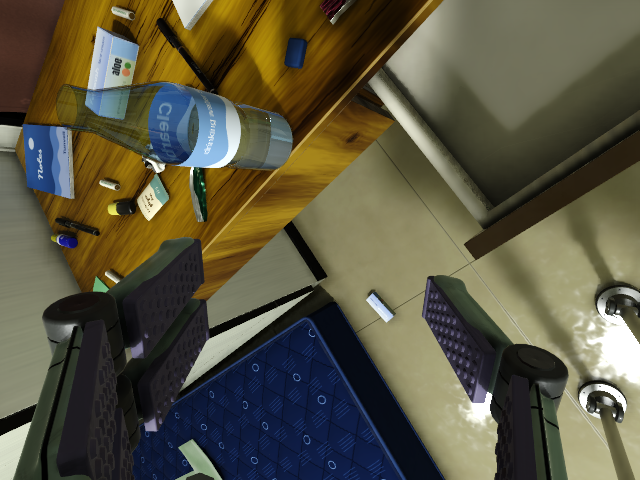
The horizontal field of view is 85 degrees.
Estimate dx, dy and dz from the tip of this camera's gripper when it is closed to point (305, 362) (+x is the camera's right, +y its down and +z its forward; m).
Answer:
(-0.045, 0.371, 1.004)

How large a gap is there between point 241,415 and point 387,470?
585 millimetres

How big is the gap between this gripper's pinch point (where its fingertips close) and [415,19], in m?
0.289

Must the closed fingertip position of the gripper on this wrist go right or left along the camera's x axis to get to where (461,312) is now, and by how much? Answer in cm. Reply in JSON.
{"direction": "right", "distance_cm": 4.7}

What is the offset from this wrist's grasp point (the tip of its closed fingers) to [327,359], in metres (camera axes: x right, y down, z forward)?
(0.025, 0.347, 0.964)

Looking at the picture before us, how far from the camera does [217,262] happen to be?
1.825 feet

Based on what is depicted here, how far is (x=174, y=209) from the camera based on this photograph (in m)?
0.501

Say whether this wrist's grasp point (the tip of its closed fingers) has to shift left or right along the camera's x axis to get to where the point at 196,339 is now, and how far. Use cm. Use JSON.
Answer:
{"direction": "left", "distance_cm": 4.4}

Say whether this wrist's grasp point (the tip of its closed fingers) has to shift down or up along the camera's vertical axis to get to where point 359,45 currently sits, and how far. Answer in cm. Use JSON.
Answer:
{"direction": "up", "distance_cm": 20.8}

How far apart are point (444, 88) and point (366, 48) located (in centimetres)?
12.2

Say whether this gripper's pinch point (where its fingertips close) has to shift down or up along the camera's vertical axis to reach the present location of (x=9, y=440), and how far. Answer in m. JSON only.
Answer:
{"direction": "down", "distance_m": 0.290}

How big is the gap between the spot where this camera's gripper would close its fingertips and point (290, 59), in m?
0.311

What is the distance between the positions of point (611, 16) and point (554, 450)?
1.346 feet

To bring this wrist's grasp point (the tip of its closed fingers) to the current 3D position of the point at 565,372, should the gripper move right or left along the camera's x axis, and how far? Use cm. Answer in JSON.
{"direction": "right", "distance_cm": 6.2}

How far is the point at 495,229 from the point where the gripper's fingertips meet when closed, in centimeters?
23.7

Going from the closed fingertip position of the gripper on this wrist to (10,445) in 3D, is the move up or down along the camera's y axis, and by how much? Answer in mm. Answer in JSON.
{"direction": "down", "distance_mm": 318}

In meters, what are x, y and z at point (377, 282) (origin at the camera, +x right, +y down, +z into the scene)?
(0.194, 0.143, 1.182)

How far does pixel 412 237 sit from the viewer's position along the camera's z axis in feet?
3.609

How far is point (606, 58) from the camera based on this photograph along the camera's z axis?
1.061ft

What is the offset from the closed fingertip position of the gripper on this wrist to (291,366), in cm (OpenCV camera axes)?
(-9.3, 39.5, 103.6)
